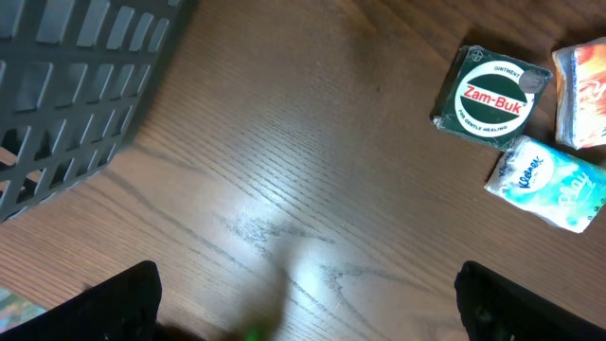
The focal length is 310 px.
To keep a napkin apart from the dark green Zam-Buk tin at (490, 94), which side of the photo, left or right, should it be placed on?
left
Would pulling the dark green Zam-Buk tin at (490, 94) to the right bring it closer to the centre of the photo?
no
